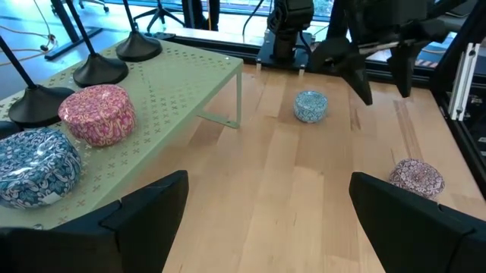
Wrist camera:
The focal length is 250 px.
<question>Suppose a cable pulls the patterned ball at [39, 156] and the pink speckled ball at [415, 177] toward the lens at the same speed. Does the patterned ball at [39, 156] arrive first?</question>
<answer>yes</answer>
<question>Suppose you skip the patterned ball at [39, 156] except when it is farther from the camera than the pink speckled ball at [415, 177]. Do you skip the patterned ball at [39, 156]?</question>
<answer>yes</answer>
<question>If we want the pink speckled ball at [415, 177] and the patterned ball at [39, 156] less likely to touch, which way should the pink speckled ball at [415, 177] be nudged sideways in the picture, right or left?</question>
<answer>right</answer>
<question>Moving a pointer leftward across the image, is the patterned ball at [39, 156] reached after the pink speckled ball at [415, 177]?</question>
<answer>yes</answer>
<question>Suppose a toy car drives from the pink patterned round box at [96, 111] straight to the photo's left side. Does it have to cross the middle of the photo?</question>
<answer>no</answer>
